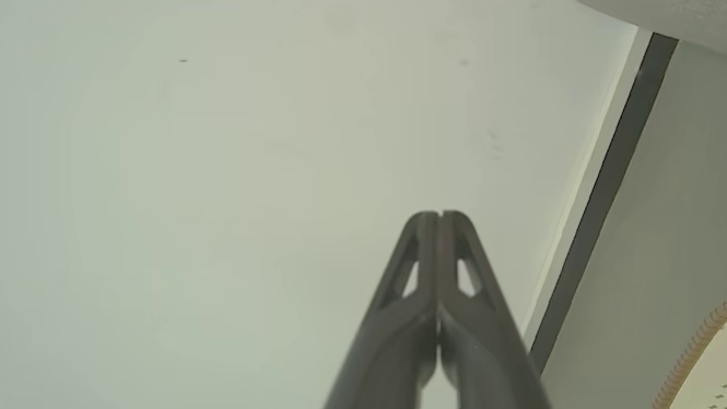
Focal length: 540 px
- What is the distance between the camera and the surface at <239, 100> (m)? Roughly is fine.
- About 0.65 m from the camera.
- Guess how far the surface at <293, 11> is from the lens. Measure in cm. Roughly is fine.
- About 60 cm from the camera.
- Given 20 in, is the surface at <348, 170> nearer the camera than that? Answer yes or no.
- no
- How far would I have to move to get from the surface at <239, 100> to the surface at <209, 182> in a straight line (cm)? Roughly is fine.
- Looks like 11 cm.
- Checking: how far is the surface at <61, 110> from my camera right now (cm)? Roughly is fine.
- 65 cm, roughly.
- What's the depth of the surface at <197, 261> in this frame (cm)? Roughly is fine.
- Maybe 75 cm.
